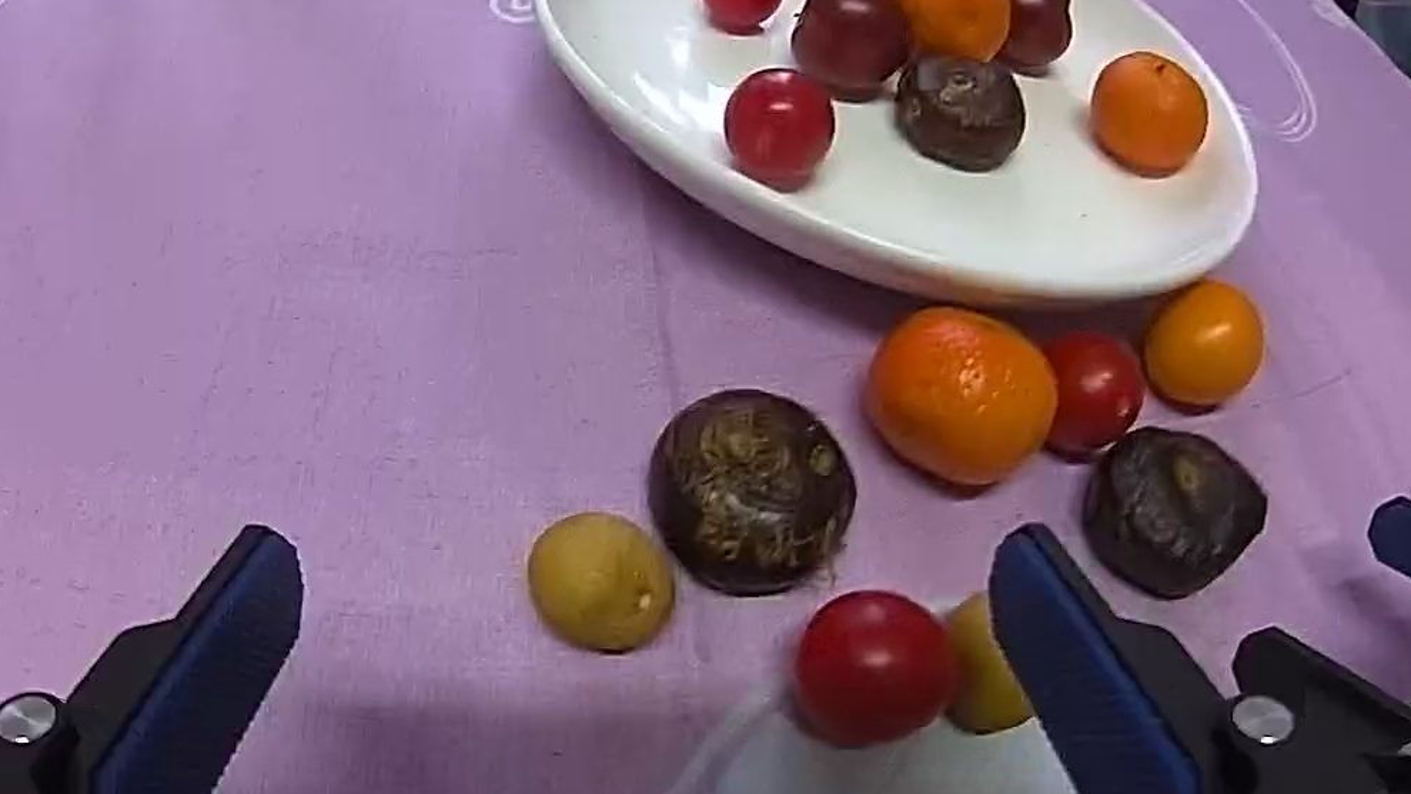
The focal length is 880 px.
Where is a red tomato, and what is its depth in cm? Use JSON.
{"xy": [873, 674], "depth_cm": 14.0}
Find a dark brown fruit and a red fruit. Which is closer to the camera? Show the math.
Dark brown fruit: at (746, 480), depth ≈ 16.7 cm
Red fruit: at (779, 113), depth ≈ 22.8 cm
Comparison: 16.7 < 22.8
Closer to the camera: dark brown fruit
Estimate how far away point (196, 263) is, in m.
0.211
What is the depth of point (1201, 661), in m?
0.165
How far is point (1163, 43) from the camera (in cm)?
30.3
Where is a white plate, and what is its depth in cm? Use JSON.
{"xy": [1049, 229], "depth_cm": 24.8}
